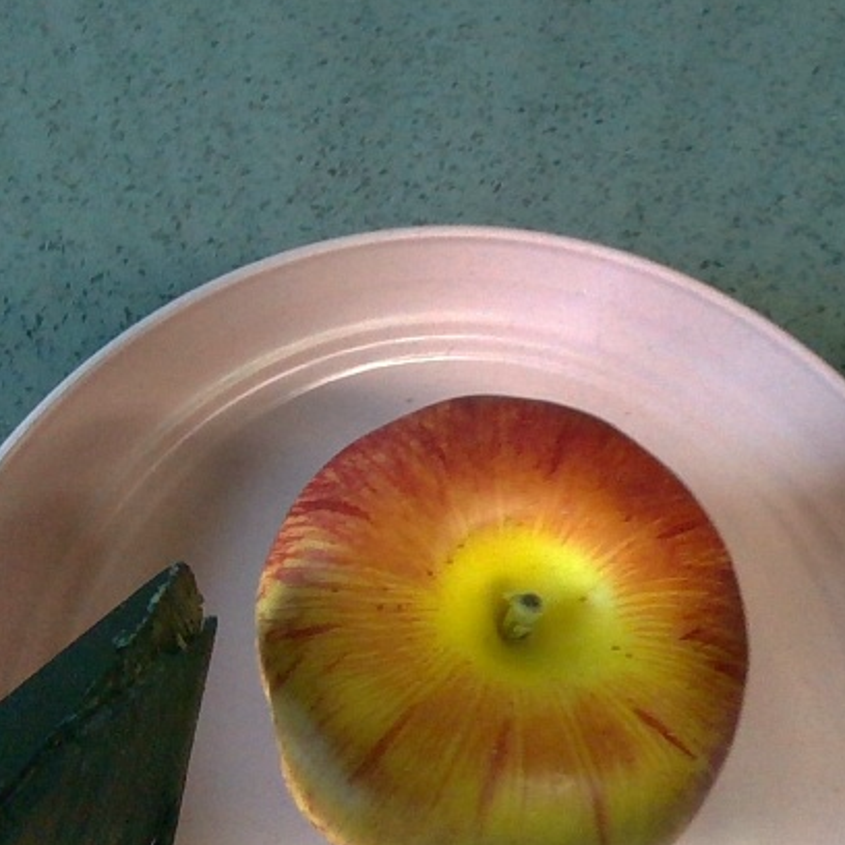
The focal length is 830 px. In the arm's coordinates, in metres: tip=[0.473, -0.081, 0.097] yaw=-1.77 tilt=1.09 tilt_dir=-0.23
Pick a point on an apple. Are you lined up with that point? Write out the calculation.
Apple: pixel (504, 636)
Spot straight below the gripper: (527, 584)
Gap right in the picture ~ -0.003 m
Gap up in the picture ~ -0.006 m
Picture right, in the arm's axes = (cos(yaw), sin(yaw)) = (cos(-1.77), sin(-1.77)) = (-0.198, -0.980)
Picture up, in the arm's axes = (-sin(yaw), cos(yaw)) = (0.980, -0.198)
Move = gap right * picture right + gap up * picture up = -0.003 * (-0.198, -0.980) + (-0.006) * (0.980, -0.198) = (-0.005, 0.004) m
Goal = tip + move = (0.473, -0.081) + (-0.005, 0.004) = (0.468, -0.077) m
Length of the move = sqrt((-0.005)**2 + 0.004**2) = 0.006 m
Lined up (within 0.02 m)? 0.006 < 0.02, so yes
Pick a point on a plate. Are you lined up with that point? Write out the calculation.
Plate: pixel (315, 338)
Spot straight below the gripper: (527, 584)
Gap right in the picture ~ -0.037 m
Gap up in the picture ~ 0.070 m
Picture right, in the arm's axes = (cos(yaw), sin(yaw)) = (cos(-1.77), sin(-1.77)) = (-0.198, -0.980)
Picture up, in the arm's axes = (-sin(yaw), cos(yaw)) = (0.980, -0.198)
Move = gap right * picture right + gap up * picture up = -0.037 * (-0.198, -0.980) + 0.070 * (0.980, -0.198) = (0.076, 0.022) m
Goal = tip + move = (0.473, -0.081) + (0.076, 0.022) = (0.549, -0.059) m
Length of the move = sqrt(0.076**2 + 0.022**2) = 0.079 m
Lined up (within 0.02 m)? 0.079 >= 0.02, so no
